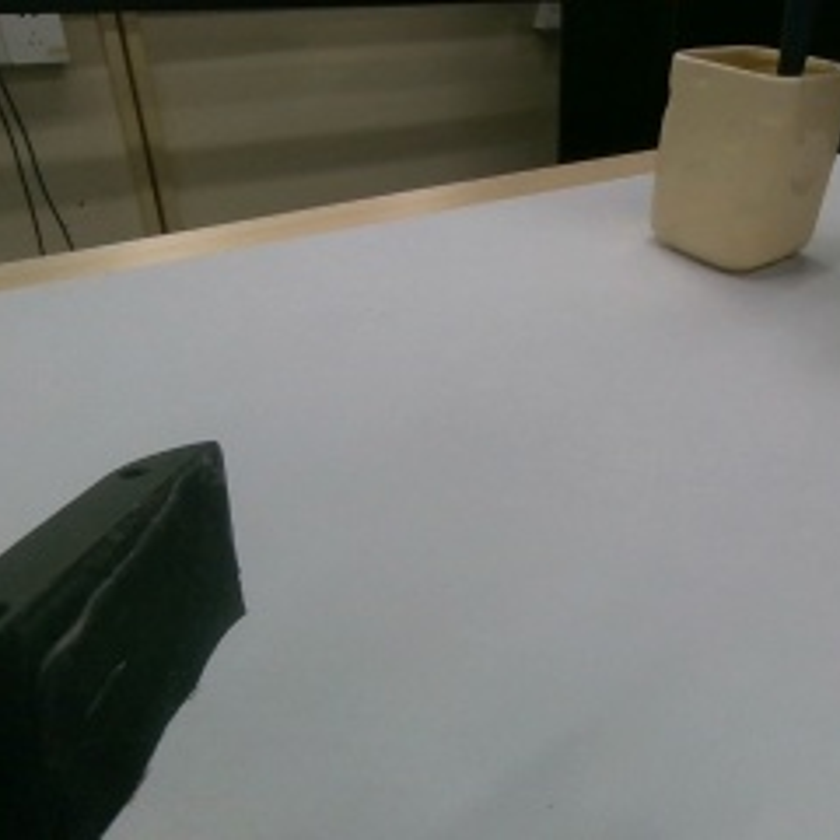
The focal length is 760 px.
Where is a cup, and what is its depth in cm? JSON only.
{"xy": [743, 155], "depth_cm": 40.3}
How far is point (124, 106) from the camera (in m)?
1.317
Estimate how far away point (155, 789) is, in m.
0.179
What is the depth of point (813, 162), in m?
0.417
